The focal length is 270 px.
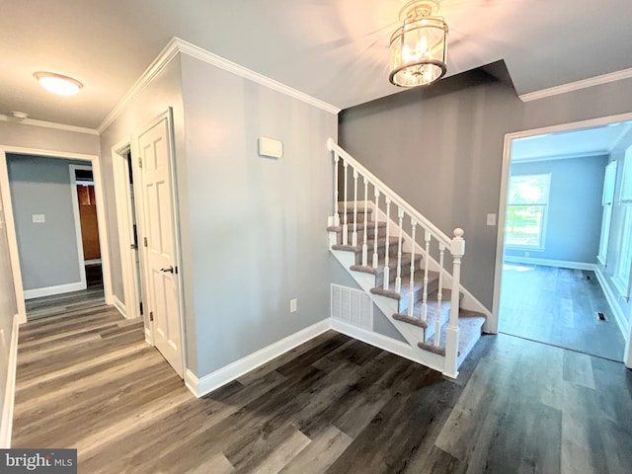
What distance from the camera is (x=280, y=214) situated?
93.0 inches

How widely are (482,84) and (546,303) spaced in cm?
297

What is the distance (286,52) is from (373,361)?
2501 mm

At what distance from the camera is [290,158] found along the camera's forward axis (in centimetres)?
240

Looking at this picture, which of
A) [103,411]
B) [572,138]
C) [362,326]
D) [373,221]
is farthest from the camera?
[572,138]

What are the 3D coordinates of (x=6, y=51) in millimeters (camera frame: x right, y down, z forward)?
(-1962, -1174, 1696)

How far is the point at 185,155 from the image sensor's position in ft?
5.70

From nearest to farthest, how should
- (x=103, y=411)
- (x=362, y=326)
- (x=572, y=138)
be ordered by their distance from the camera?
1. (x=103, y=411)
2. (x=362, y=326)
3. (x=572, y=138)

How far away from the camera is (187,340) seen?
6.60ft

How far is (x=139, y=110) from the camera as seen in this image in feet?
7.47

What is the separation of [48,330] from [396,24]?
4.31m

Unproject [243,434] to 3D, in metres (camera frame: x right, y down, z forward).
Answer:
(-0.44, 1.18, 1.61)

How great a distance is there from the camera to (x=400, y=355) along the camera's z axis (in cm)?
244

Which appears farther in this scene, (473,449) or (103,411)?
(103,411)

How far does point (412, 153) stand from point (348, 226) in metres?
1.20

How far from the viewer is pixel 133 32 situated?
1.55 metres

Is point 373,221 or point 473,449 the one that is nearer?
point 473,449

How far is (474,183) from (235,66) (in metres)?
2.46

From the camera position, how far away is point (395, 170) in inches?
130

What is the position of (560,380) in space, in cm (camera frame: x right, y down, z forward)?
(187, 110, 205)

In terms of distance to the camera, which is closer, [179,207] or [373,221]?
[179,207]

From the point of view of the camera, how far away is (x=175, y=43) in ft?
5.38

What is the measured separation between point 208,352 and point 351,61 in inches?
92.1
